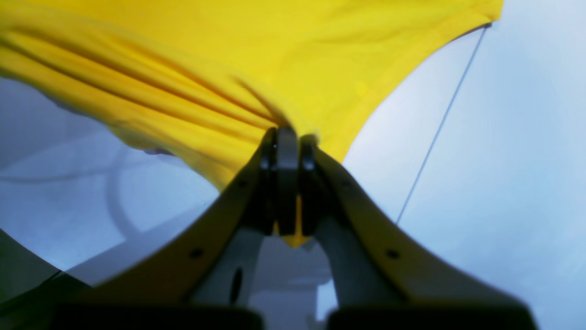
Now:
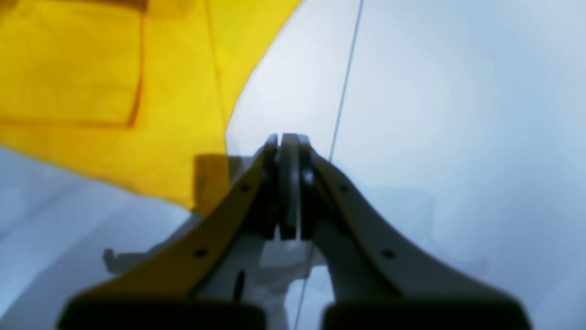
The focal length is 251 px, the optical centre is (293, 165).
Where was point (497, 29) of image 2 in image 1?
[578, 101]
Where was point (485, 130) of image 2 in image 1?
[560, 184]
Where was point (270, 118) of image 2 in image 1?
[374, 137]
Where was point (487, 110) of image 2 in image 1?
[563, 167]
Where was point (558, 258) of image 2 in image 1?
out of view
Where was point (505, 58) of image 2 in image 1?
[584, 126]
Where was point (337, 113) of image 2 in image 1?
[426, 143]
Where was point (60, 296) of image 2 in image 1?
hidden
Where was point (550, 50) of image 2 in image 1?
out of view
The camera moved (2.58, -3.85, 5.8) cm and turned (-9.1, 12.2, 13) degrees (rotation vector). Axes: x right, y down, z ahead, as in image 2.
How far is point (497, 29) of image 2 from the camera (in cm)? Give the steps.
Match in image 1: (578, 101)
Lens distortion: too large to triangulate
Depth ≈ 16.6 cm
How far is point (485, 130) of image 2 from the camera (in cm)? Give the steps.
Match in image 1: (560, 184)
Lens distortion: small
With the camera's turn undone = (560, 184) rotated by (9.1, -12.2, -13) degrees = (463, 98)
Parallax in y = 98 - 130 = -32 px
Pixels from centre = 98 - 165 = -67 px
Depth = (focal length * move down - pixels from centre * move ahead) / parallax = (251 * (-3.85) - (-67) * 5.8) / (-32) = (-966.35 - (-388.6)) / (-32) = -577.75 / (-32) = 18.1 cm
